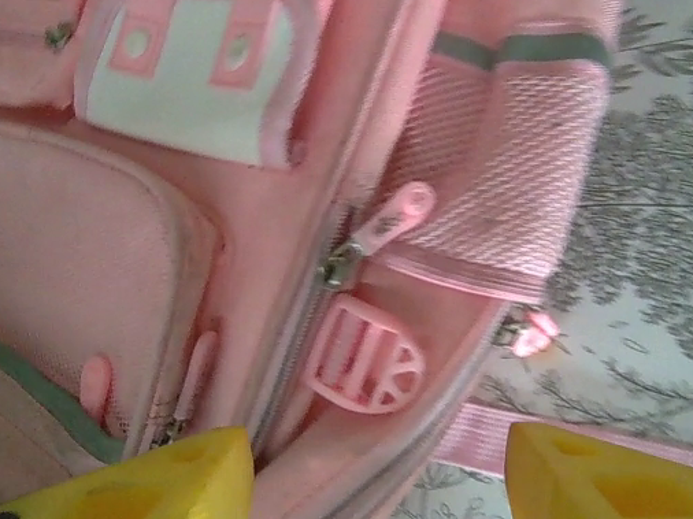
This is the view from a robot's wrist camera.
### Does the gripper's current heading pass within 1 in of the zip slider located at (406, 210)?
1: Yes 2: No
1: Yes

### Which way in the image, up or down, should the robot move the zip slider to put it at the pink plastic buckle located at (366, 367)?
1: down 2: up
1: down

